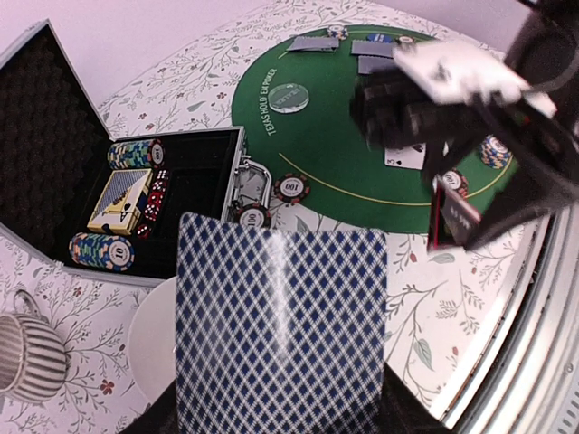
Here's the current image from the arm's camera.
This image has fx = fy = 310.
Tell me the distance from the camera to the spot at [415, 84]. Report lengths in m.

0.102 m

Which is at a greater distance from the camera, the spot at [250, 399] or the spot at [228, 163]?

the spot at [228, 163]

Depth check: which is nearer the camera, the spot at [273, 94] or the spot at [115, 264]?

the spot at [115, 264]

distance camera the spot at [525, 155]
Report lengths in m.

0.108 m

Estimate how far the spot at [499, 51] lies from the spot at [525, 155] in the physical scene. Report lengths in m.

0.629 m

How far is the spot at [499, 51] from where the picture was taken? Report lengths in m.

0.502 m

